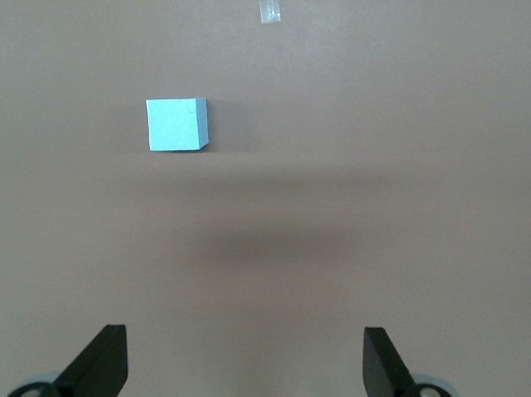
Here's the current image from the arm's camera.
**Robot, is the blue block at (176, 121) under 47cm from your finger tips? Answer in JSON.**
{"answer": true}

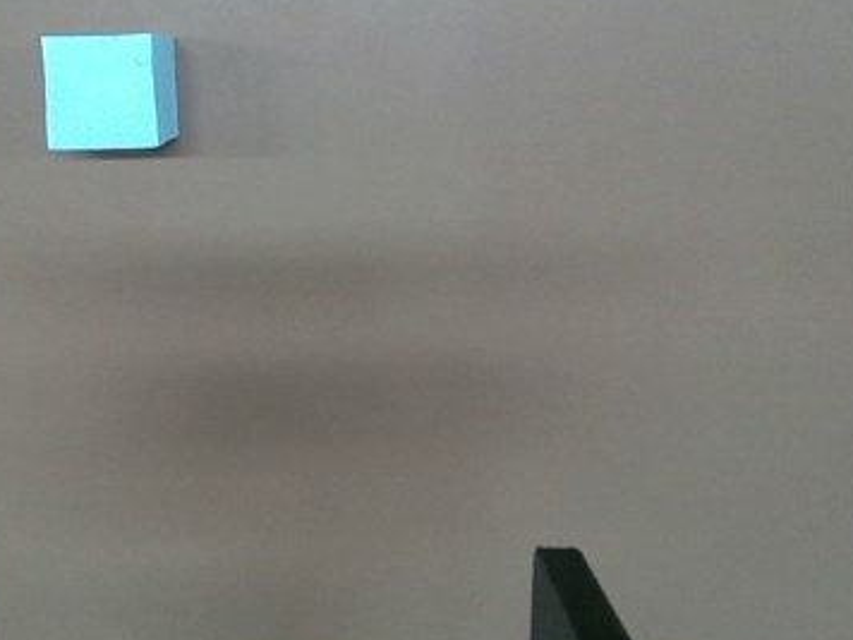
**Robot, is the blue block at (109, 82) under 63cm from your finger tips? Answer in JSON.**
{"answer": true}

